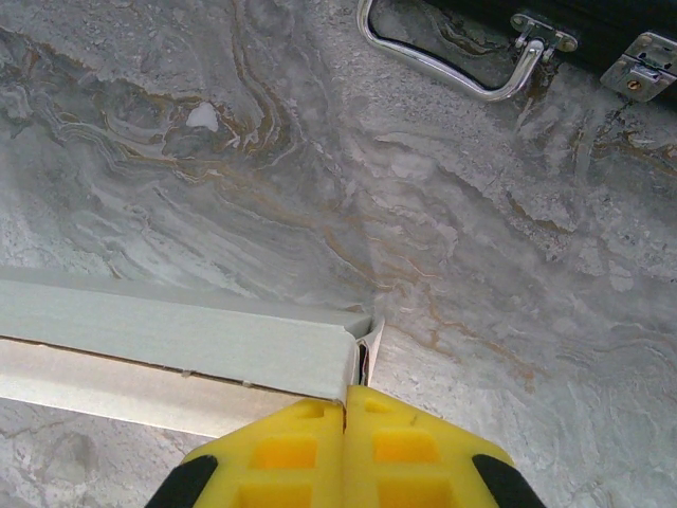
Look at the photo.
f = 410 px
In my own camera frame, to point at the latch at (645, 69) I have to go up.
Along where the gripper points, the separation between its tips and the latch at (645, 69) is 141 mm.
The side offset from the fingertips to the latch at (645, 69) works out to 143 mm right.
